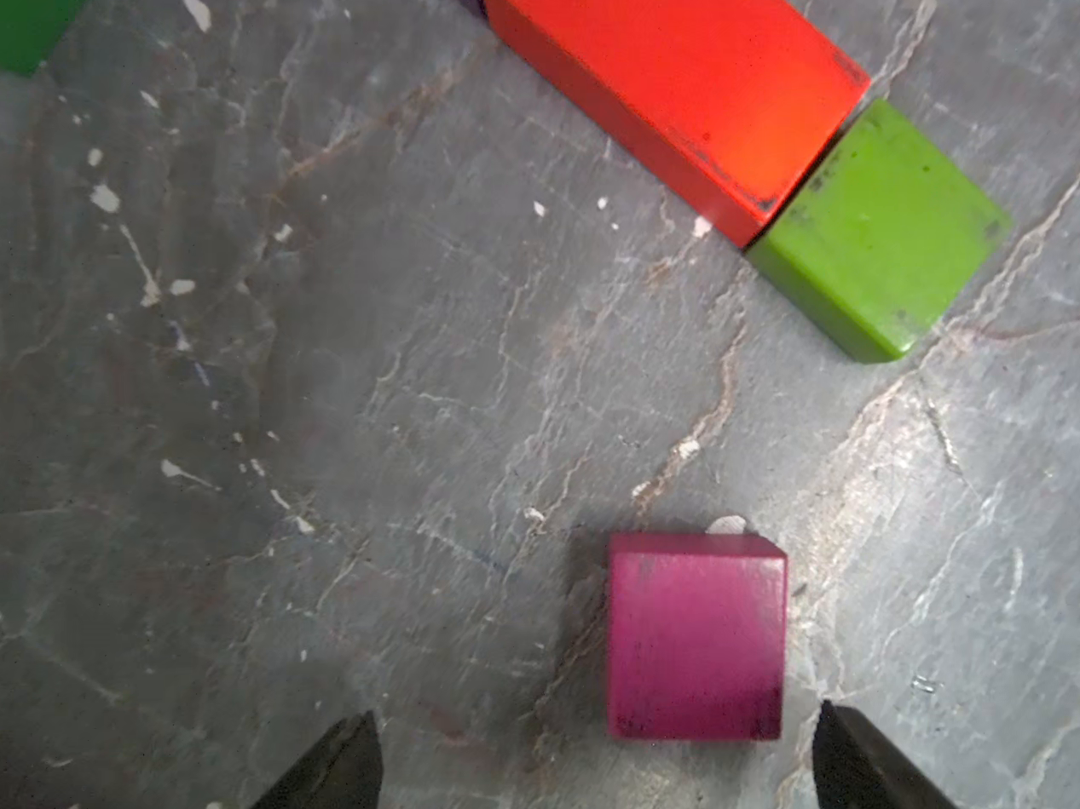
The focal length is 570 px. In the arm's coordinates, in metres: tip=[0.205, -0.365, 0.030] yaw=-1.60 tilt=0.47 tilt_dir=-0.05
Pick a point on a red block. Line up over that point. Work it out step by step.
Red block: at (654, 26)
Going straight down, the gripper lands at: (597, 703)
Offset right in the image ≈ 0.010 m
Offset up in the image ≈ 0.111 m
Image right, in the arm's axes = (cos(yaw), sin(yaw)) = (cos(-1.60), sin(-1.60)) = (-0.029, -1.000)
Image up, in the arm's axes = (-sin(yaw), cos(yaw)) = (1.000, -0.029)
Move = offset right * image right + offset up * image up = 0.010 * (-0.029, -1.000) + 0.111 * (1.000, -0.029) = (0.111, -0.013) m
Target = tip + move = (0.205, -0.365) + (0.111, -0.013) = (0.316, -0.378) m
Length of the move = sqrt(0.111^2 + (-0.013)^2) = 0.112 m
Lined up before moving (within 0.02 m)? 0.112 >= 0.02, so no
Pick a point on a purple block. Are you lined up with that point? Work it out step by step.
Purple block: at (699, 590)
Going straight down, the gripper lands at: (597, 703)
Offset right in the image ≈ 0.017 m
Offset up in the image ≈ 0.025 m
Image right, in the arm's axes = (cos(yaw), sin(yaw)) = (cos(-1.60), sin(-1.60)) = (-0.029, -1.000)
Image up, in the arm's axes = (-sin(yaw), cos(yaw)) = (1.000, -0.029)
Move = offset right * image right + offset up * image up = 0.017 * (-0.029, -1.000) + 0.025 * (1.000, -0.029) = (0.025, -0.018) m
Target = tip + move = (0.205, -0.365) + (0.025, -0.018) = (0.230, -0.383) m
Length of the move = sqrt(0.025^2 + (-0.018)^2) = 0.031 m
Lined up (within 0.02 m)? 0.031 >= 0.02, so no
